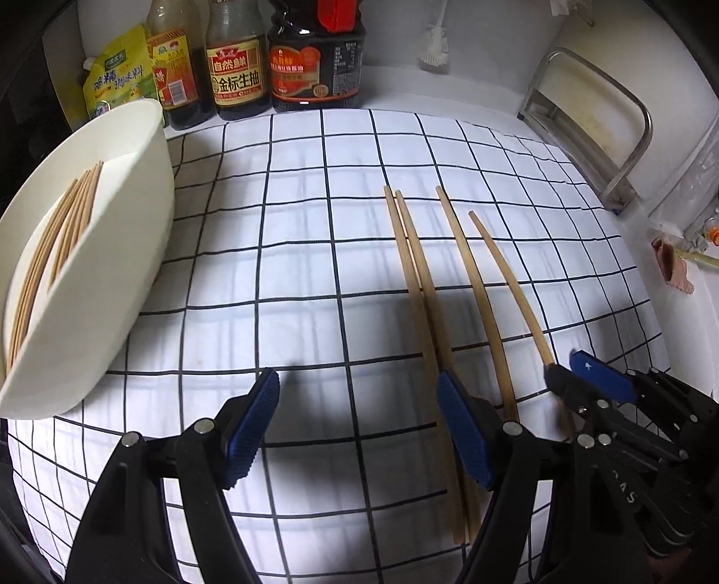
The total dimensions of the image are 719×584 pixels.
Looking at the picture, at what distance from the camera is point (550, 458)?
0.198ft

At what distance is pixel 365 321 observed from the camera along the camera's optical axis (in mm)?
151

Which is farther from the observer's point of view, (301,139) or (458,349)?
(301,139)

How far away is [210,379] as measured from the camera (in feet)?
0.421

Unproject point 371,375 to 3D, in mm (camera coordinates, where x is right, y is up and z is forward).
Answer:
(7, -38, 139)

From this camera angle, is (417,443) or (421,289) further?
(421,289)

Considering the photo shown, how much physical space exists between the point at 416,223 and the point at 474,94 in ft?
1.033

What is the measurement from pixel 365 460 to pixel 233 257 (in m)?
0.141

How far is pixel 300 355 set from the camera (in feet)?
0.460

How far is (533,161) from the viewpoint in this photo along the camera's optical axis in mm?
237

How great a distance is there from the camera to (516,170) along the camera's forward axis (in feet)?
0.741

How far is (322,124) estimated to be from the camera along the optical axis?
0.213m

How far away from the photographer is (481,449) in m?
0.068

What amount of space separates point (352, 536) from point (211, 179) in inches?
10.55

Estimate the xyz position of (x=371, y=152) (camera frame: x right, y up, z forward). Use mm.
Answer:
(11, 129, 213)

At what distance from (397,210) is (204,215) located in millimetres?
143

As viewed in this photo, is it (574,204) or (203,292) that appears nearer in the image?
(203,292)
